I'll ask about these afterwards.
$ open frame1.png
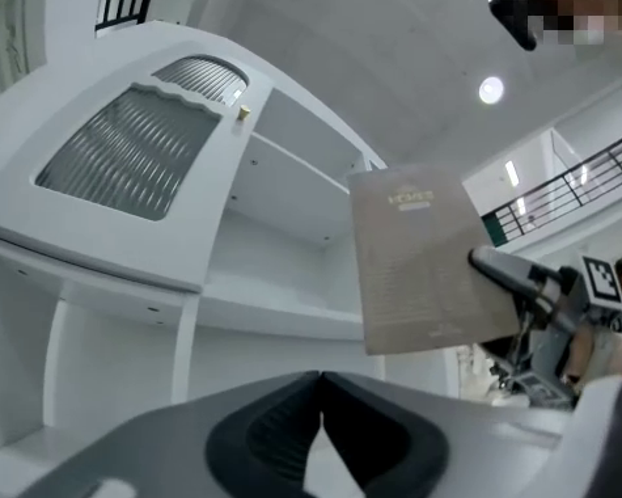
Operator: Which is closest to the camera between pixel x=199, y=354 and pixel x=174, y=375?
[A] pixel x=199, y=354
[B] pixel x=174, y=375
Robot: B
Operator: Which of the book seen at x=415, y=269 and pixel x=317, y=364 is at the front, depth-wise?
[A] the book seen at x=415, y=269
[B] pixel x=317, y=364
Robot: A
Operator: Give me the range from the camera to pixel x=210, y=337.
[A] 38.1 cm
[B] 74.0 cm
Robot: A
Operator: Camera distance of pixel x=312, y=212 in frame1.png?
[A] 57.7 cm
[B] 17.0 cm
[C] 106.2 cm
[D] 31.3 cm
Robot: A
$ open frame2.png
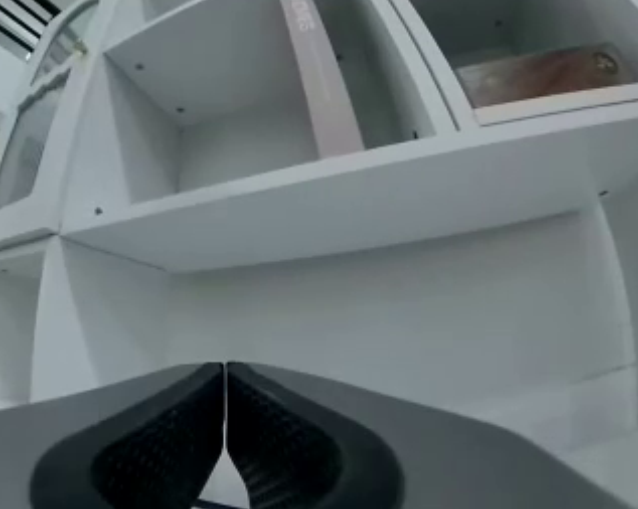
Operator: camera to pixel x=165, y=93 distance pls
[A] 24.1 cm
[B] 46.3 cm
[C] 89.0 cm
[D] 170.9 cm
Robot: B
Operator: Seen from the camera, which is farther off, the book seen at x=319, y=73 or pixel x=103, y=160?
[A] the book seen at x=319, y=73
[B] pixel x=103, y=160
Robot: B
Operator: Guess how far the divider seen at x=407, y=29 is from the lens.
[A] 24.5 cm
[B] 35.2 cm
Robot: A
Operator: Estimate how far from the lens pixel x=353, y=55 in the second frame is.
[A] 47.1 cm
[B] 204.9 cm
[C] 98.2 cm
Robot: A
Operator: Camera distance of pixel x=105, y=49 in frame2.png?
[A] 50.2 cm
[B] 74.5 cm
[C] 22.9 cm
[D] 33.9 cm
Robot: D
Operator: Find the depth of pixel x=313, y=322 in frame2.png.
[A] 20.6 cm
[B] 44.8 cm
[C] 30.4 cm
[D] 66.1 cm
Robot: B
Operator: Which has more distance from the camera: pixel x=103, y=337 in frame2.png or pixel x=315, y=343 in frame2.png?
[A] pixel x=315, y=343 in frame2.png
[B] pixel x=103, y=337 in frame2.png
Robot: A
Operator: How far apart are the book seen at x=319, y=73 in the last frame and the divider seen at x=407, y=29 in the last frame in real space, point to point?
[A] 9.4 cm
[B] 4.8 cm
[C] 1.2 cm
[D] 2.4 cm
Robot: A
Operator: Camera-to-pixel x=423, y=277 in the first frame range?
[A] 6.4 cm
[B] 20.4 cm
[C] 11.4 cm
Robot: B
